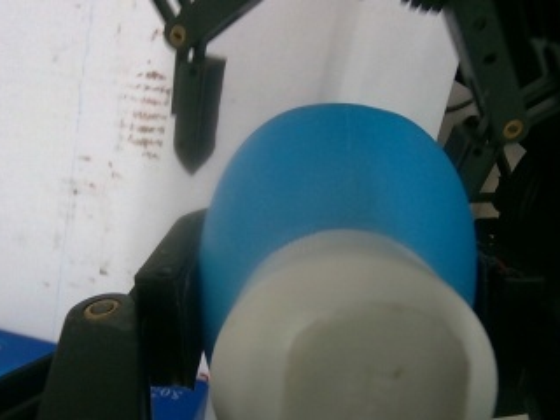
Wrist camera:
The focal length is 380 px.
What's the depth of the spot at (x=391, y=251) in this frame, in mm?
59 millimeters
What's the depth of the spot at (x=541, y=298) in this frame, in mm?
72 millimeters
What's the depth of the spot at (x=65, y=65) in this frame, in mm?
322 millimeters
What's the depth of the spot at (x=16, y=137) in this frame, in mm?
335 millimeters
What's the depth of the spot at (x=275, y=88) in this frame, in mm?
313 millimeters
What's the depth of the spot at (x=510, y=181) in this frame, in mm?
543 millimeters
